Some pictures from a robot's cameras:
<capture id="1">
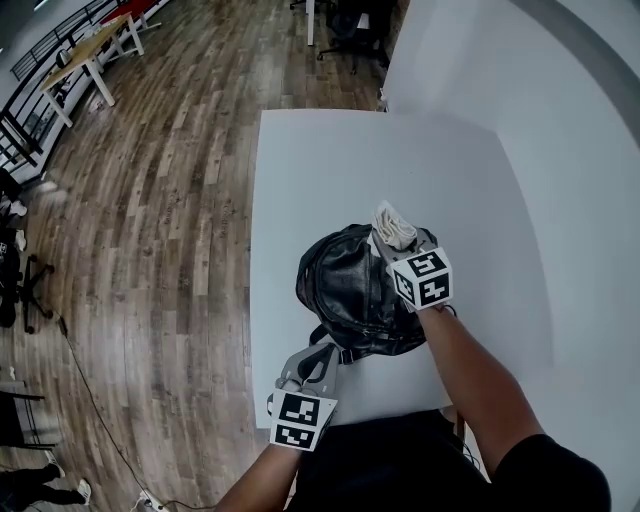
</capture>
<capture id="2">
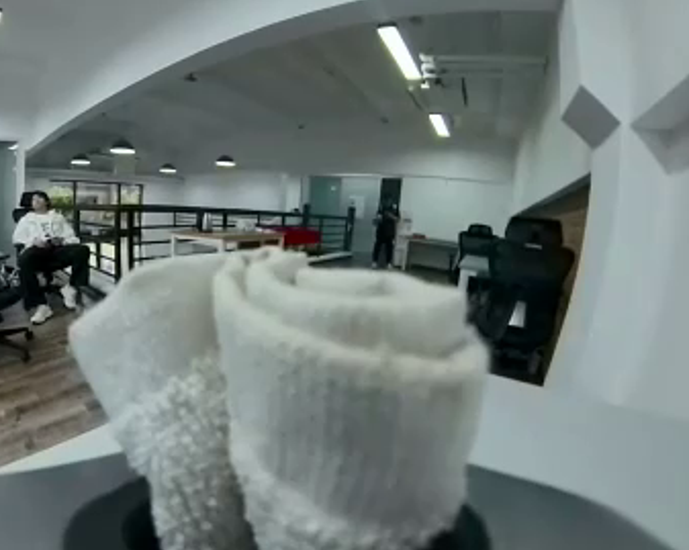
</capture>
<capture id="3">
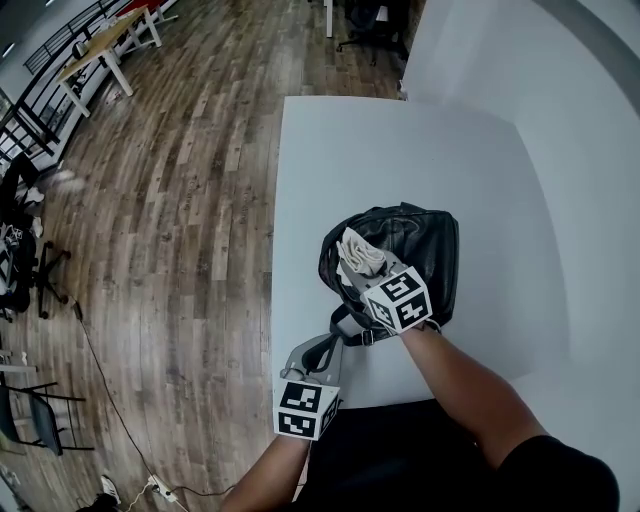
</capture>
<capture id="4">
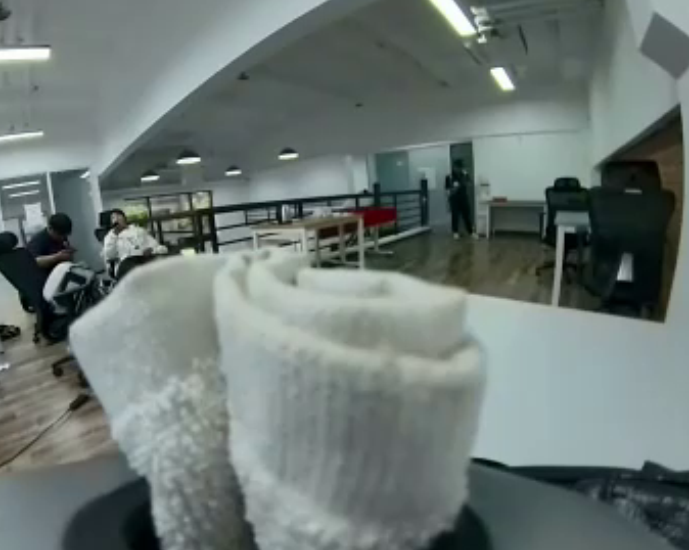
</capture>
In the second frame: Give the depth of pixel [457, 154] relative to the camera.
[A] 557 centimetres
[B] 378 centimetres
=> A
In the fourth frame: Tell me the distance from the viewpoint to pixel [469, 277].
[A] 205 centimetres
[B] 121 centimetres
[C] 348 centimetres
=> C
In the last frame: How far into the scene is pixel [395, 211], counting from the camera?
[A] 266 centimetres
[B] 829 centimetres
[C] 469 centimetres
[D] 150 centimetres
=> C
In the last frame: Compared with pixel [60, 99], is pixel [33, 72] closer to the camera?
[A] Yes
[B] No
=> A
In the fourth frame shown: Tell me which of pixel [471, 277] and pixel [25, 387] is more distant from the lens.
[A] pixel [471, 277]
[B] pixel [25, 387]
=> A
